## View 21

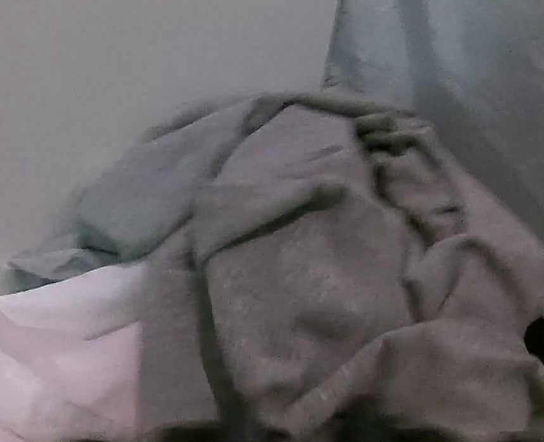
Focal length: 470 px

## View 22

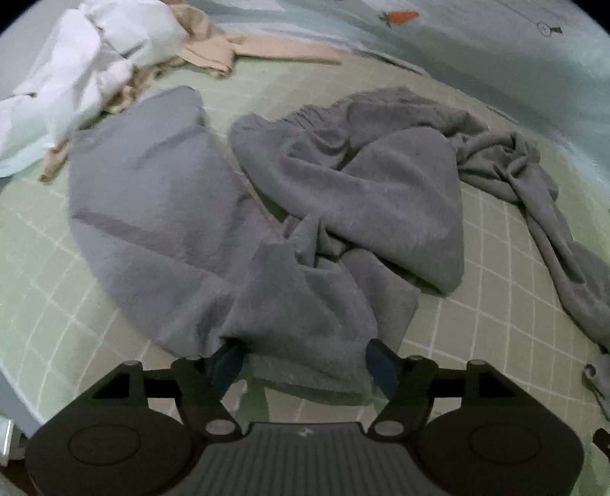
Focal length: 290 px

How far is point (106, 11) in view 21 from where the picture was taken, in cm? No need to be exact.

20 cm

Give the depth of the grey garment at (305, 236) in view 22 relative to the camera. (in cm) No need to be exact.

18 cm

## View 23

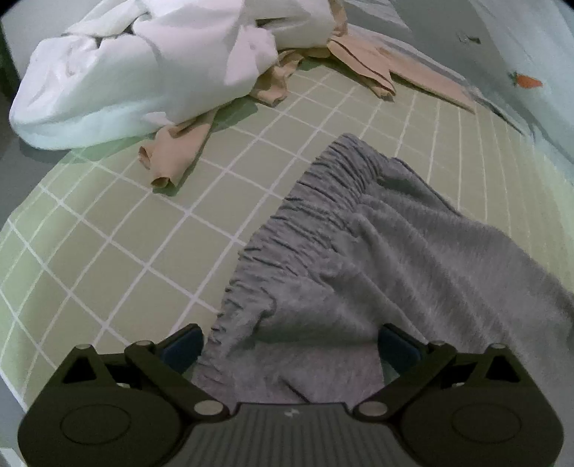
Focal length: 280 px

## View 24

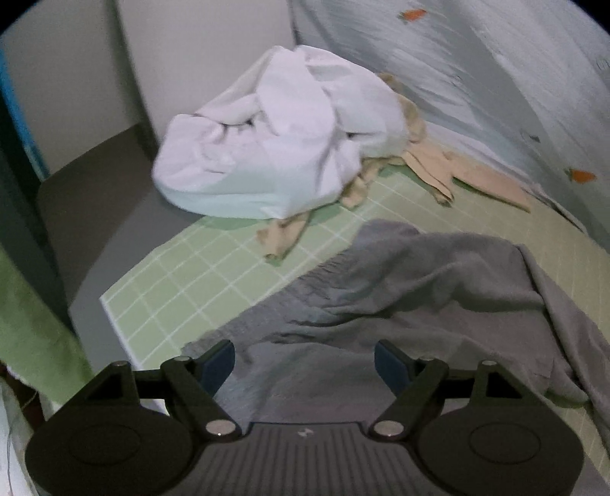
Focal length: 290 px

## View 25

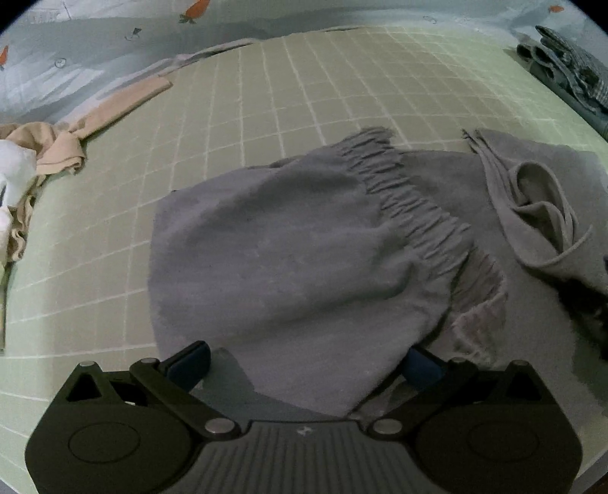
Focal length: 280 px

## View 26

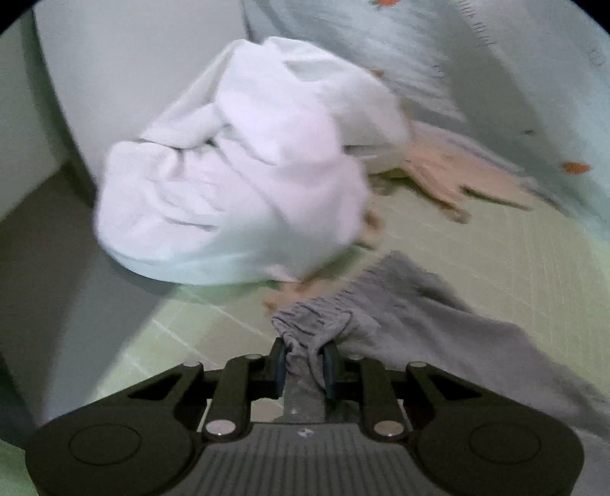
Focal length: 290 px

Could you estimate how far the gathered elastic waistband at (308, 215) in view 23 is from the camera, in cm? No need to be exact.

18 cm

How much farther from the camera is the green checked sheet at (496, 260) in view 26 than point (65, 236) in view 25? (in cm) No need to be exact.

7 cm

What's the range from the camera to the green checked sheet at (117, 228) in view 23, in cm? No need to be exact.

18 cm

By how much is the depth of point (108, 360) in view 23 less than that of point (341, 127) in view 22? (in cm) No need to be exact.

17 cm

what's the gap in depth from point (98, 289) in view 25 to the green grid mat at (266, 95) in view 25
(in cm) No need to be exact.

8 cm

